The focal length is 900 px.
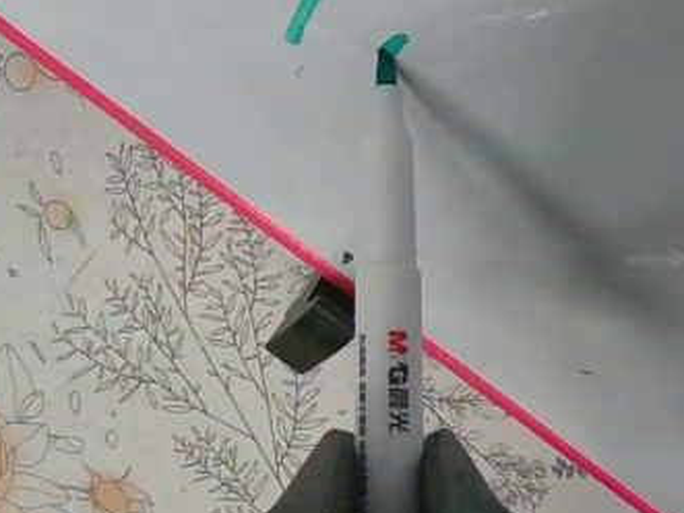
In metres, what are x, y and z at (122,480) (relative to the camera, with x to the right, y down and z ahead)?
(-0.068, 0.070, 0.277)

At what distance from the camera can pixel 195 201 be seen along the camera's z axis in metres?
0.253

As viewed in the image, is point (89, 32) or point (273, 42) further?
point (89, 32)

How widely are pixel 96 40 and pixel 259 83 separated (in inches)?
1.79

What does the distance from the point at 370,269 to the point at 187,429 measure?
0.505ft

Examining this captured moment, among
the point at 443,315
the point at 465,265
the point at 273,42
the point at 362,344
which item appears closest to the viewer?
the point at 362,344

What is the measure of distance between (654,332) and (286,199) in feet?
0.287

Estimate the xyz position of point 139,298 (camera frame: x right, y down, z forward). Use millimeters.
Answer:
(-58, 13, 262)

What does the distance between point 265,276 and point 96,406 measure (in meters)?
0.068

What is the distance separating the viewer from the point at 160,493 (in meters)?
0.276

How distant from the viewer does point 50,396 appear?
0.273 m

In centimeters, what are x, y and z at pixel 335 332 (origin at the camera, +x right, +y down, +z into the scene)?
(-0.1, 1.9, 22.0)

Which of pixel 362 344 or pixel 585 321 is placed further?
pixel 585 321

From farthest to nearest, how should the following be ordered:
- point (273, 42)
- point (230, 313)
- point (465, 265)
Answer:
point (230, 313), point (465, 265), point (273, 42)

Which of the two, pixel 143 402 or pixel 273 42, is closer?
pixel 273 42

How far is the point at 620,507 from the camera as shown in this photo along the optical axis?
256 millimetres

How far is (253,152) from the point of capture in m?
0.200

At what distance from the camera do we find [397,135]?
0.459ft

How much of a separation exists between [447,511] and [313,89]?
0.091m

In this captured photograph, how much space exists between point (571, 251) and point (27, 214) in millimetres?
162

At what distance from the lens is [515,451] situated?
0.257 metres

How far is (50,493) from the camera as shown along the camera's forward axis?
0.282m

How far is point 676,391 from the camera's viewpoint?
182 millimetres
